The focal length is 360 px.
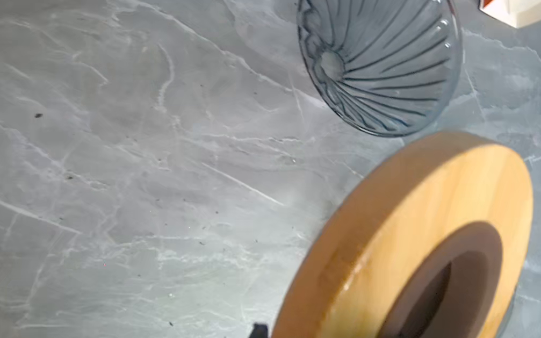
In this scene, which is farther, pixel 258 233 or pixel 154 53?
pixel 258 233

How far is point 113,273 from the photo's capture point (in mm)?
244

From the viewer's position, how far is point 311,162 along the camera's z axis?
0.274 metres

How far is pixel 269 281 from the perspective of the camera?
270 millimetres

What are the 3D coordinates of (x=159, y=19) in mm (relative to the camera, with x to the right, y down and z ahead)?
(-70, -92, 244)

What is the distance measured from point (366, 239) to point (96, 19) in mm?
229

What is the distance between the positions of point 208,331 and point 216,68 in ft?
0.544

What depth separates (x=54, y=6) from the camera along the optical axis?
22.9 cm

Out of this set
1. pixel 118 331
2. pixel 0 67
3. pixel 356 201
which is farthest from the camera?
pixel 118 331

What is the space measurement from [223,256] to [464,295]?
176 millimetres

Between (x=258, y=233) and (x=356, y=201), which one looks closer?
(x=356, y=201)

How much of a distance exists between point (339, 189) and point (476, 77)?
0.174m

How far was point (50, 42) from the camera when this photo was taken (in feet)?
0.755

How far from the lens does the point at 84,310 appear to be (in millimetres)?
242

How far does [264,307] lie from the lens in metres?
0.269

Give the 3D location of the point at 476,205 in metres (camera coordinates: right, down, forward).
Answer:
(0.053, 0.009, 0.086)

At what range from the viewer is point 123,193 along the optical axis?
243 millimetres
